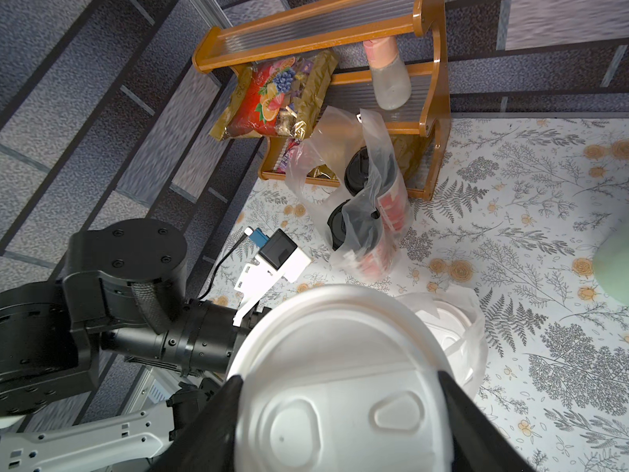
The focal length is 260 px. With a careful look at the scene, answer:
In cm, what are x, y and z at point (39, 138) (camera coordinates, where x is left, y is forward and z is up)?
(48.5, 51.1, 16.1)

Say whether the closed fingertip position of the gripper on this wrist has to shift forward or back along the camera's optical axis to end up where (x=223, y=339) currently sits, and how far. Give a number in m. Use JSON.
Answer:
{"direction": "forward", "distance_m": 0.156}

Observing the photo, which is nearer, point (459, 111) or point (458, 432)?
point (458, 432)

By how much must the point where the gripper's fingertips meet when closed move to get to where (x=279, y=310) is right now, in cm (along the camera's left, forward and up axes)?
(2.1, 0.8, 2.5)

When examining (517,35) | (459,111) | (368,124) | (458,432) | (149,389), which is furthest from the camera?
(149,389)

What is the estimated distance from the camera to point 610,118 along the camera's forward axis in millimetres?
441

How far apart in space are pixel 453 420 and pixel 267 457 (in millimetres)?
57

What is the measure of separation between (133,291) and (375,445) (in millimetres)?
195

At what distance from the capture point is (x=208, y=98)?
0.729m

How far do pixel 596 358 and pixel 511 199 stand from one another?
26.1 centimetres

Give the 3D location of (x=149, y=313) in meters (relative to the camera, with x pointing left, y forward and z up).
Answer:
(0.131, 0.222, -0.058)

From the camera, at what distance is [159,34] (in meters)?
0.618

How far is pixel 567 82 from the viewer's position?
1.493 feet

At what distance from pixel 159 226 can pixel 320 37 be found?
37.0 centimetres

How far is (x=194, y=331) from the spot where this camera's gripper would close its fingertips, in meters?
0.195

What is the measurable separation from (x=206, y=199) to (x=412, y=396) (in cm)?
78.4

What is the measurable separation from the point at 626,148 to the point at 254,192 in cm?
81.6

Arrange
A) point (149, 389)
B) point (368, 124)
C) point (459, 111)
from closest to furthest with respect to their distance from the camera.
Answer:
1. point (368, 124)
2. point (459, 111)
3. point (149, 389)

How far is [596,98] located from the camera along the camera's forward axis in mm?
453

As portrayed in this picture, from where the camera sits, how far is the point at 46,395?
21.9cm

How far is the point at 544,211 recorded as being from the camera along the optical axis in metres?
0.433

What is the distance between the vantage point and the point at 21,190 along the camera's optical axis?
0.508 metres

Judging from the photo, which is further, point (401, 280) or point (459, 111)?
point (459, 111)

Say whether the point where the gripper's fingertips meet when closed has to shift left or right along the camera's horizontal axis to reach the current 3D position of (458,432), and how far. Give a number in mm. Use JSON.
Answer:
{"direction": "right", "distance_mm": 34}

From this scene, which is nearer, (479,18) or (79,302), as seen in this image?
(79,302)

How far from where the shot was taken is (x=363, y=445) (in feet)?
0.267

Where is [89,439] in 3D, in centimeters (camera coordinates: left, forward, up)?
(30.1, 37.8, -25.4)
